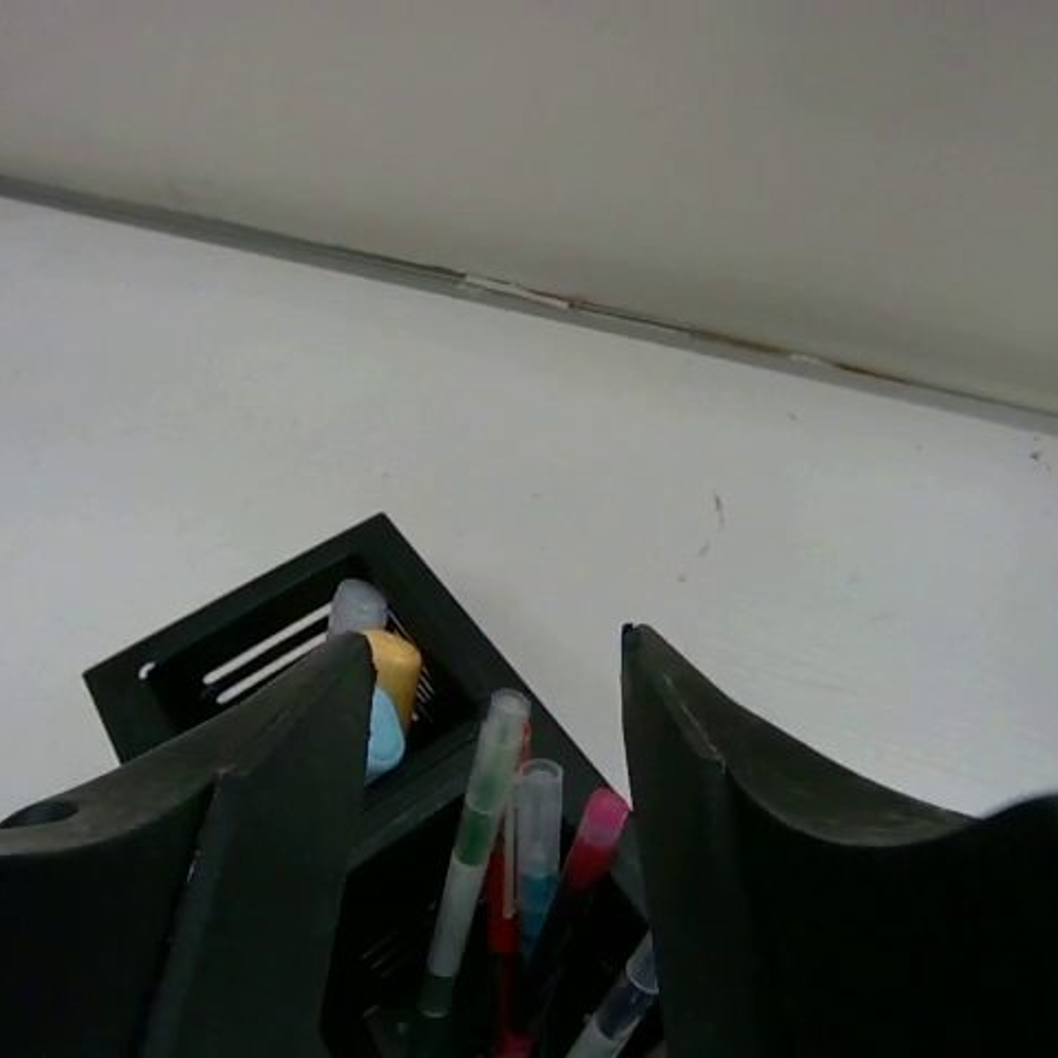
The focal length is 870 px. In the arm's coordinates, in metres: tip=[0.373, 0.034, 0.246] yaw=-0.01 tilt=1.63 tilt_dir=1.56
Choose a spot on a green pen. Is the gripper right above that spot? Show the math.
Green pen: pixel (501, 737)
Going straight down, the gripper lands at: (527, 884)
Gap right in the picture ≈ -0.004 m
Gap up in the picture ≈ 0.023 m
Picture right, in the arm's axes = (cos(yaw), sin(yaw)) = (cos(-0.01), sin(-0.01)) = (1.000, -0.010)
Picture up, in the arm's axes = (-sin(yaw), cos(yaw)) = (0.010, 1.000)
Move = gap right × picture right + gap up × picture up = -0.004 × (1.000, -0.010) + 0.023 × (0.010, 1.000) = (-0.004, 0.023) m
New position = tip + move = (0.373, 0.034) + (-0.004, 0.023) = (0.369, 0.057) m
Distance to move = √((-0.004)² + 0.023²) = 0.023 m
Lined up (within 0.02 m)? 0.023 ≥ 0.02, so no
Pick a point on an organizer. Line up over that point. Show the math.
Organizer: pixel (201, 662)
Going straight down, the gripper lands at: (527, 884)
Gap right in the picture ≈ -0.103 m
Gap up in the picture ≈ 0.070 m
Picture right, in the arm's axes = (cos(yaw), sin(yaw)) = (cos(-0.01), sin(-0.01)) = (1.000, -0.010)
Picture up, in the arm's axes = (-sin(yaw), cos(yaw)) = (0.010, 1.000)
Move = gap right × picture right + gap up × picture up = -0.103 × (1.000, -0.010) + 0.070 × (0.010, 1.000) = (-0.102, 0.071) m
New position = tip + move = (0.373, 0.034) + (-0.102, 0.071) = (0.271, 0.105) m
Distance to move = √((-0.102)² + 0.071²) = 0.124 m
Lined up to begin with (within 0.02 m)? 0.124 ≥ 0.02, so no
